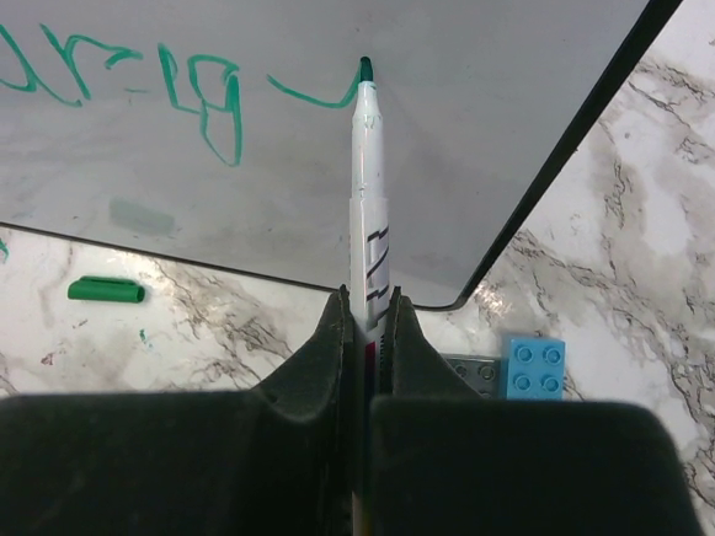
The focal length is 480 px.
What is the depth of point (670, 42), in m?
0.309
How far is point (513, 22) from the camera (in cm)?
10.6
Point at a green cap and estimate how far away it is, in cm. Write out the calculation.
Position in the image: (89, 289)
Edges: (69, 287), (144, 291)
Span in pixels = √((144 − 69)² + (291 − 287)²) = 75 px
Real span ≈ 4.4 cm
Distance = focal length × real span ÷ span in pixels = 480 × 4.4 ÷ 75 = 28.2 cm
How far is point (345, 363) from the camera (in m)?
0.090
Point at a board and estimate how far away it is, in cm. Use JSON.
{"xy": [179, 78], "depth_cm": 14.4}
